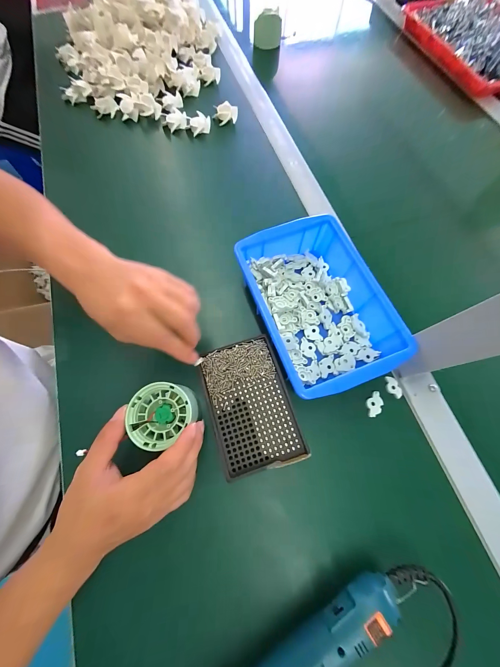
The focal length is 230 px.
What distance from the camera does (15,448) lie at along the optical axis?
0.814ft

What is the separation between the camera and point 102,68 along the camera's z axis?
46.2 centimetres

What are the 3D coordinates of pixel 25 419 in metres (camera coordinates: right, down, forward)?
(-0.250, 0.096, 0.261)

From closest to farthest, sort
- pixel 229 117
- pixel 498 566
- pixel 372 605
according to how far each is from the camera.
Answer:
pixel 372 605
pixel 498 566
pixel 229 117

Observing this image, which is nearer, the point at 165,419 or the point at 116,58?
the point at 165,419

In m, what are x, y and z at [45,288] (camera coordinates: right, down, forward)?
(-0.929, -0.206, 1.065)

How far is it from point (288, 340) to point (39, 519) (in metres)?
0.345

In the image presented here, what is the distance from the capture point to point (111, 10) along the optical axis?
506 millimetres

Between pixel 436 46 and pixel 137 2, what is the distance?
62.7cm

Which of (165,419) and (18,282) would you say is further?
(18,282)

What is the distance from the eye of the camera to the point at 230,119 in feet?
1.460

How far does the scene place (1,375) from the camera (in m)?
0.245

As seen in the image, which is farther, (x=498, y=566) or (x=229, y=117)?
(x=229, y=117)

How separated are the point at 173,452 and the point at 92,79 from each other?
0.727 m

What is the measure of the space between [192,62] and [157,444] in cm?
75.4

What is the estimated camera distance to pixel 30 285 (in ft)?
3.432

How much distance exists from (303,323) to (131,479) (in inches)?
9.32

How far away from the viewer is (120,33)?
1.598 feet

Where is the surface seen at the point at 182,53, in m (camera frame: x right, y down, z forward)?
(-0.150, -0.623, 0.522)

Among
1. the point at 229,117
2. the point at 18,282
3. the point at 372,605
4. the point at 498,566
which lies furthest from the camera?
the point at 18,282

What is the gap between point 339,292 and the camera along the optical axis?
0.308m

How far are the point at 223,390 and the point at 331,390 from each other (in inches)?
4.62

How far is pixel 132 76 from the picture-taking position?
46.9cm
